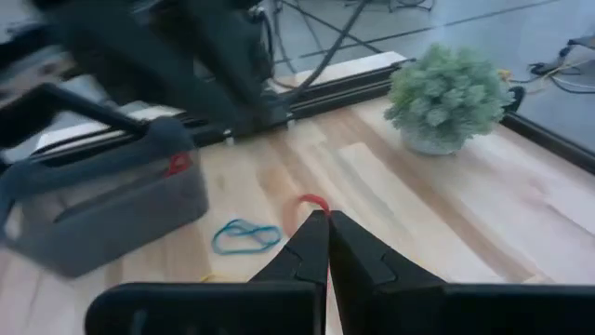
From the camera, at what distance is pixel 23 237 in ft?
0.893

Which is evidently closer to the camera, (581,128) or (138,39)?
(138,39)

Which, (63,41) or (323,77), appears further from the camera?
(323,77)

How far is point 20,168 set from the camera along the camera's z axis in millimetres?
372

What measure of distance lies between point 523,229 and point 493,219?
31 millimetres

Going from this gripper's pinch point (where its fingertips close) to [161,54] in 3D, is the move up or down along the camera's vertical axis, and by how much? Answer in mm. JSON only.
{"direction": "up", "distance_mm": 67}

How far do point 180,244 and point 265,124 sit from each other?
23.3cm

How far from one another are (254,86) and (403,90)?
30.0 cm

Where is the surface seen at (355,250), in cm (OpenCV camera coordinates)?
(1.4, 2.0, 7.4)

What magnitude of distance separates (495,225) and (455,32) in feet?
11.803

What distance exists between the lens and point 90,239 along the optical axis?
30.3 centimetres

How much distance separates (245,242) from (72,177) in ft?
0.900

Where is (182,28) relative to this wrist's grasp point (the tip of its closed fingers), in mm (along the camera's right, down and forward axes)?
(-67, -86, 37)

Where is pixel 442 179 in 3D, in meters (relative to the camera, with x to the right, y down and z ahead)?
(0.194, 0.014, 0.407)

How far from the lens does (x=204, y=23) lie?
0.136 m

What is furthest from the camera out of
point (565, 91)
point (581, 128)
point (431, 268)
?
point (565, 91)

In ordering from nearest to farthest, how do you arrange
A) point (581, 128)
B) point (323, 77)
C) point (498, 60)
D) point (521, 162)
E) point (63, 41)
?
1. point (63, 41)
2. point (521, 162)
3. point (323, 77)
4. point (581, 128)
5. point (498, 60)

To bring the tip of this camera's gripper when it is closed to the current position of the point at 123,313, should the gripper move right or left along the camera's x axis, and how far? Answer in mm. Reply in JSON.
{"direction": "left", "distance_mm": 32}

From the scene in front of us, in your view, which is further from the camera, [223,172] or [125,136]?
[125,136]

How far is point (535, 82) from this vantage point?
234.8 cm

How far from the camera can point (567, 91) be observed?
2221 millimetres

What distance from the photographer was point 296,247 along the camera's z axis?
0.075 meters

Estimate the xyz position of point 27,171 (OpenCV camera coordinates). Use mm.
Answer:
(-341, 4, 378)

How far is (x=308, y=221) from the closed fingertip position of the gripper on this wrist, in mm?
15

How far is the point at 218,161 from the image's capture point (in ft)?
1.511

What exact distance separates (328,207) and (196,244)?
16.3 centimetres

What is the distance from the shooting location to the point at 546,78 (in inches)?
94.12
